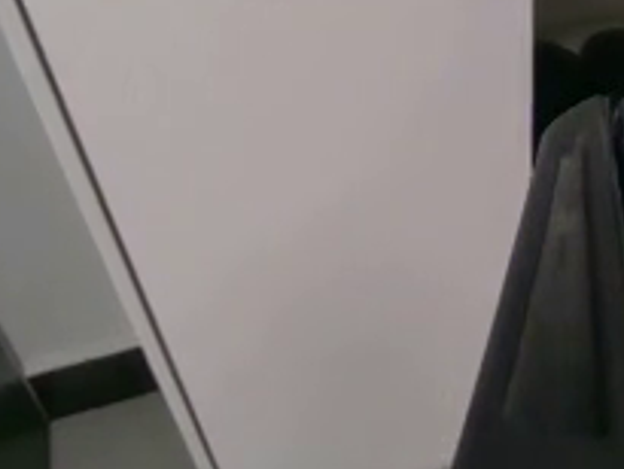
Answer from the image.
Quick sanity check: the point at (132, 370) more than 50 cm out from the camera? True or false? True.
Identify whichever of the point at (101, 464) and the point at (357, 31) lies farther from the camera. The point at (101, 464).
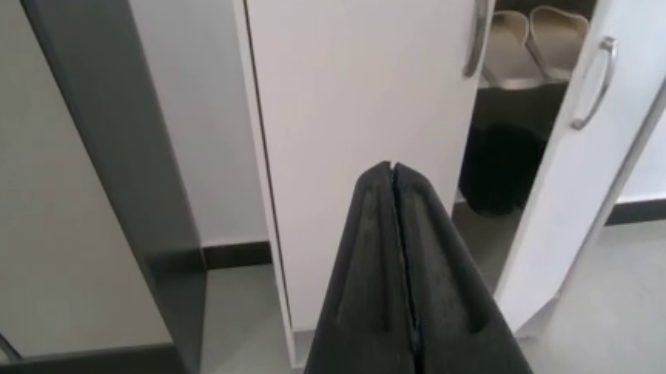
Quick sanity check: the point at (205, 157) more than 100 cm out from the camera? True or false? False.
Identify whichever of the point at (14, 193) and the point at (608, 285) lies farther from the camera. The point at (608, 285).
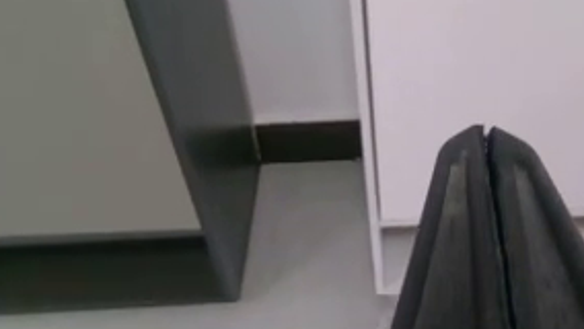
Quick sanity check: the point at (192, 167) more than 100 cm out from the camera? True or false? False.
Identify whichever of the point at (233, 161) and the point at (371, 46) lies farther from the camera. The point at (233, 161).
